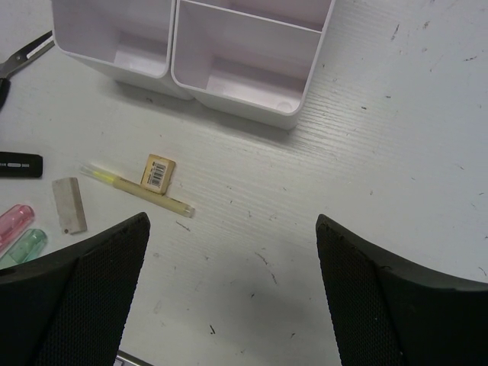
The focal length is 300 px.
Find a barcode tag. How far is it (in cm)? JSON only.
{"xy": [155, 179], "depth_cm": 27.5}
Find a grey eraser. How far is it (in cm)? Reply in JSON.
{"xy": [70, 211], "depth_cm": 29.0}
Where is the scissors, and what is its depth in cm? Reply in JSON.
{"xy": [38, 47], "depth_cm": 30.1}
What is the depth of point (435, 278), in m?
0.073
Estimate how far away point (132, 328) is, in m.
0.297
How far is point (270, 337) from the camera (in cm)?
27.7
